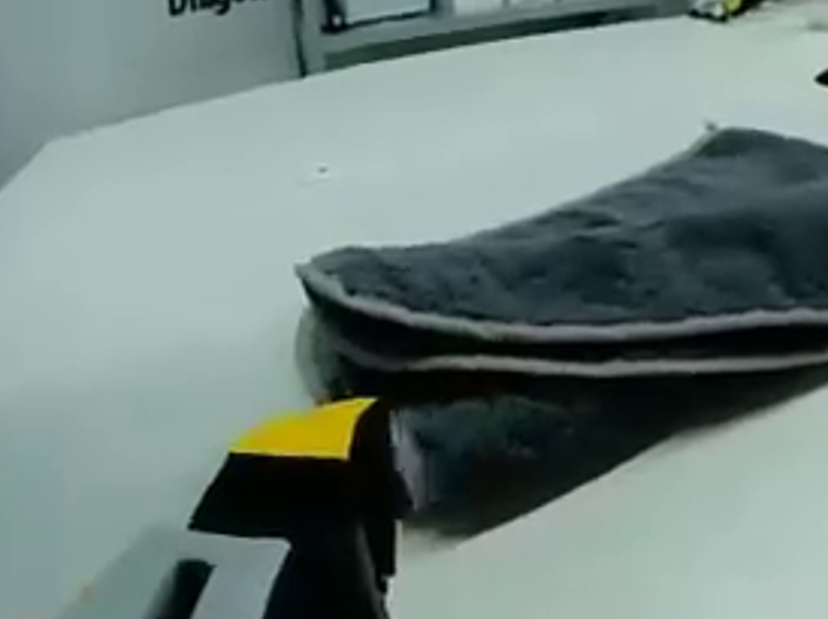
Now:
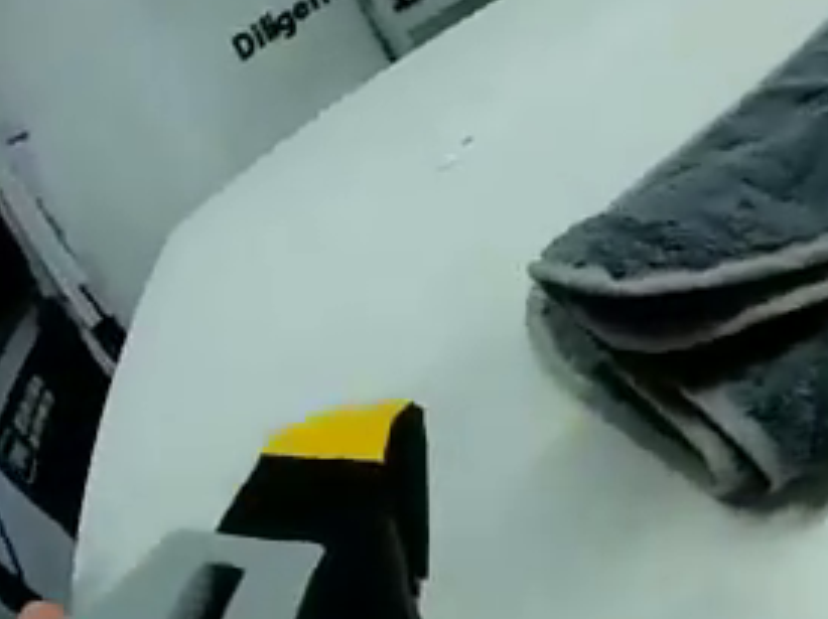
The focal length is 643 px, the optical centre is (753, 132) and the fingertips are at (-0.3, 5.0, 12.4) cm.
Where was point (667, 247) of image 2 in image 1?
[395, 285]
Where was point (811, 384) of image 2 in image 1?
[465, 433]
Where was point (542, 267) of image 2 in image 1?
[305, 269]
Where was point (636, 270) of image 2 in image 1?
[364, 292]
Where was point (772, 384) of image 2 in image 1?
[436, 421]
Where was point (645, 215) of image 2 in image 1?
[393, 260]
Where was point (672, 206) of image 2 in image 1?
[416, 260]
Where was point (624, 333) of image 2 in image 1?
[344, 339]
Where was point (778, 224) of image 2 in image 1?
[490, 302]
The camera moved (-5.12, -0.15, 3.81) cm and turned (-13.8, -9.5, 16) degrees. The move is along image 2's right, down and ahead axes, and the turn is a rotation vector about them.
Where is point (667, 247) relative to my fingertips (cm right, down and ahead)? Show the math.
Match in image 1: (395, 285)
Lens distortion: too large to triangulate
Depth: about 18.0 cm
Right of the camera = (x - centre x) * depth / focal length = (667 - 753) * 18.0 / 643 = -2.4 cm
Down from the camera = (y - centre y) * depth / focal length = (247 - 132) * 18.0 / 643 = 3.2 cm
Offset = (right, down, depth) - fingertips = (-2.4, 3.2, 18.0) - (-0.3, 5.0, 12.4) = (-2.1, -1.8, 5.6) cm
Between the fingers? no
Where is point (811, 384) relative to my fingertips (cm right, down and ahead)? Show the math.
Match in image 1: (465, 433)
Lens distortion: too large to triangulate
Depth: about 16.3 cm
Right of the camera: about 1.6 cm
Down from the camera: about 6.8 cm
Offset = (right, down, depth) - fingertips = (1.6, 6.8, 16.3) - (-0.3, 5.0, 12.4) = (1.9, 1.8, 3.9) cm
Between the fingers? no
